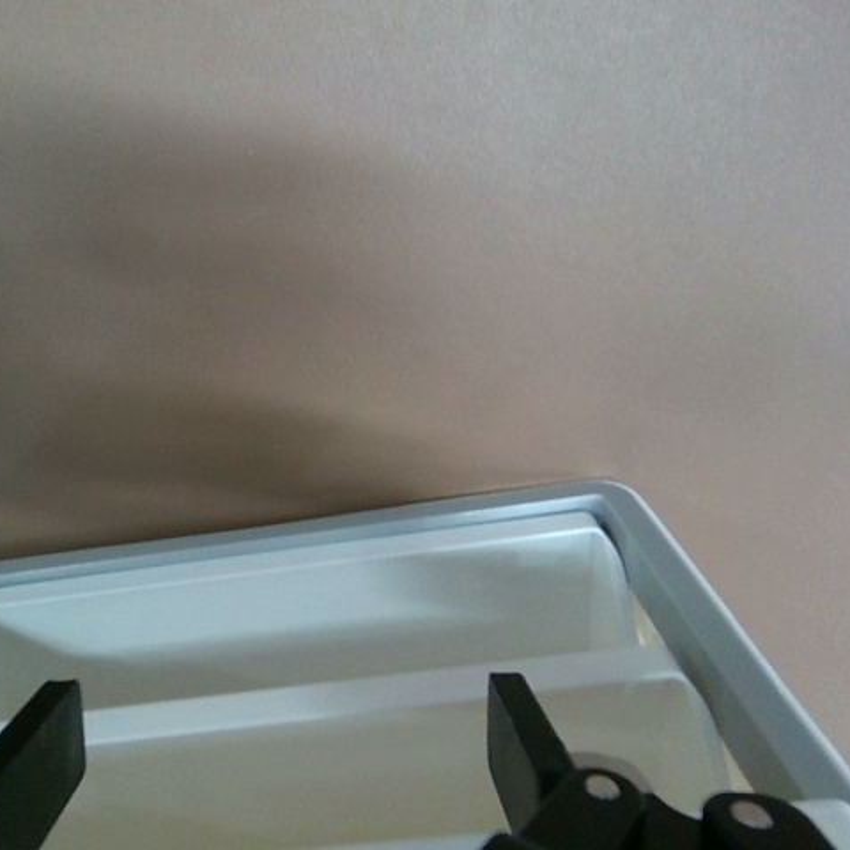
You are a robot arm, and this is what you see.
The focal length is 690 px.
### After a 1.7 in push forward along its pointing axis, is the end effector still shy of the drawer at pixel (294, 620)? Answer in JSON.
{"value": true}

